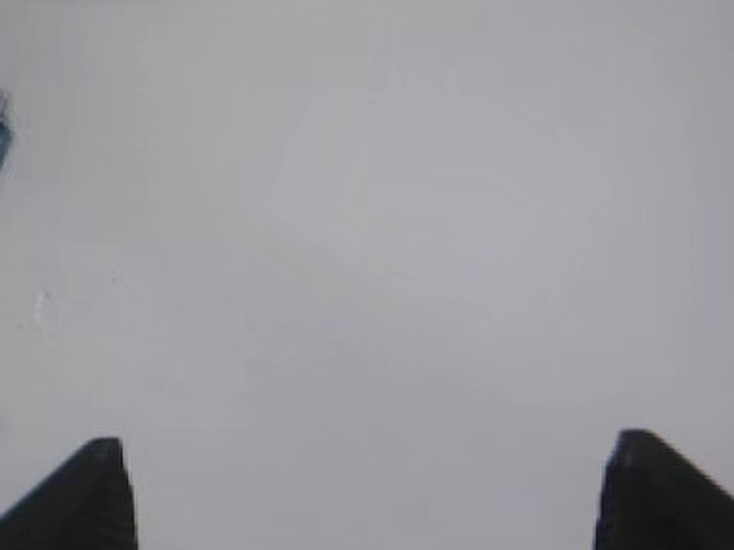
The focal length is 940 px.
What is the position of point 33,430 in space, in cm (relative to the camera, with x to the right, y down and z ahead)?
(-14.3, 6.7, 40.8)

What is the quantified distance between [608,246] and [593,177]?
33 mm

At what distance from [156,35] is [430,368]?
0.20 metres

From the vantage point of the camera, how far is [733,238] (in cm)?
43.1

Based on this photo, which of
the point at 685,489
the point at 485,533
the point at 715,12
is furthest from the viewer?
the point at 715,12

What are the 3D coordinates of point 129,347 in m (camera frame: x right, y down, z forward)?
(-0.104, 0.032, 0.414)

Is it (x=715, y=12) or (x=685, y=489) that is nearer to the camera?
(x=685, y=489)

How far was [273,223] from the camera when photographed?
424 mm

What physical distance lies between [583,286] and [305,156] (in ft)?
0.46

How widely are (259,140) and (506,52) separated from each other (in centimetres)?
12.3

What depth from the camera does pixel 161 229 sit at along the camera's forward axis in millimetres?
422

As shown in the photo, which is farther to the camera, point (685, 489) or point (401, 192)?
point (401, 192)

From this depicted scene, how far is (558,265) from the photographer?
1.398 feet

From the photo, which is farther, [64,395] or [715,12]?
[715,12]

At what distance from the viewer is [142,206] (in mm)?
423

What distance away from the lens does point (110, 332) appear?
41.5 centimetres

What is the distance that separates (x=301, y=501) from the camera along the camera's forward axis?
40.8cm

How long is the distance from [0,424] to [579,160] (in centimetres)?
28.2

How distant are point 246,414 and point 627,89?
230 mm

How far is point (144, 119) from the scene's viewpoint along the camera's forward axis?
1.406ft

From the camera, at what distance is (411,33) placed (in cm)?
43.9

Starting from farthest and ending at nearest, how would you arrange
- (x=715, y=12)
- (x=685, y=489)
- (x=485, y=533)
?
(x=715, y=12), (x=485, y=533), (x=685, y=489)

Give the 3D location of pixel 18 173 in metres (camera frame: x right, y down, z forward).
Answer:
(-0.156, -0.046, 0.423)
